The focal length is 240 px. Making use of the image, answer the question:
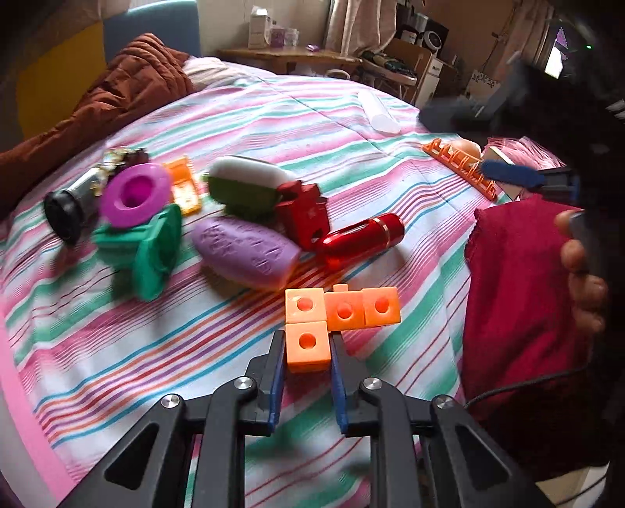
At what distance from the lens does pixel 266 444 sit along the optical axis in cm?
9.9

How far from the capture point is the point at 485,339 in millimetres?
133

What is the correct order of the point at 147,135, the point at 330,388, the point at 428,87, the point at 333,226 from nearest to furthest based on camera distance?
the point at 330,388 → the point at 333,226 → the point at 147,135 → the point at 428,87

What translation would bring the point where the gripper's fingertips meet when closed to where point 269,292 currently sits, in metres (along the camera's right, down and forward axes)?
(-0.024, -0.023, 0.018)

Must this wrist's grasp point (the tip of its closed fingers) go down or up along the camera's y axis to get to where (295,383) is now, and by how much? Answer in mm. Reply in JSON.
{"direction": "down", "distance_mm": 25}

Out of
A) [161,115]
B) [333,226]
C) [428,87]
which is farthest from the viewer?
[428,87]

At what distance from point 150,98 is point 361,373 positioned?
1.602ft

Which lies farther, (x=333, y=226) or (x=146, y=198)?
(x=333, y=226)

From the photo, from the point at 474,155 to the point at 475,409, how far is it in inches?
15.27

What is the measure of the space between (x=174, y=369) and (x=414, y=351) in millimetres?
145

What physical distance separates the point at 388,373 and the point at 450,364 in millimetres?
48

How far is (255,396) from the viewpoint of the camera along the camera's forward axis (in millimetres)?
72

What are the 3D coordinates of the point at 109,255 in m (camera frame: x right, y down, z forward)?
(-0.134, -0.012, 0.122)

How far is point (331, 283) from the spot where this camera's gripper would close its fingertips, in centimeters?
4.3

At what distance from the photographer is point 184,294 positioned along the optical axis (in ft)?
0.458

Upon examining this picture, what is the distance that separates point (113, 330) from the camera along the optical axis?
0.382 feet

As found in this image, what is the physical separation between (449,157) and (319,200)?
301 millimetres

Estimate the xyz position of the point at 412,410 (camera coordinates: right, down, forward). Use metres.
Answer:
(0.035, 0.045, 0.064)

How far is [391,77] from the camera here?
3.629 feet

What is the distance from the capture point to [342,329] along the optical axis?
4.47 inches

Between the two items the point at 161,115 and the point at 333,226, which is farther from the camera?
the point at 161,115

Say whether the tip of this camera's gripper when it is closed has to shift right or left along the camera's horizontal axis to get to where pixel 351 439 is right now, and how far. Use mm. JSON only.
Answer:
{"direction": "right", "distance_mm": 24}

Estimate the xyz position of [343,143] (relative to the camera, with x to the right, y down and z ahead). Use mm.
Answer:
(46, -163, 270)

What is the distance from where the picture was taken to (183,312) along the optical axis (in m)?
0.133

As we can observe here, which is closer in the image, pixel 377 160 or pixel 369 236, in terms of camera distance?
pixel 369 236

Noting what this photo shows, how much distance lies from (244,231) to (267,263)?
27mm

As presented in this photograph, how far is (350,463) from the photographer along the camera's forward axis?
9.8cm
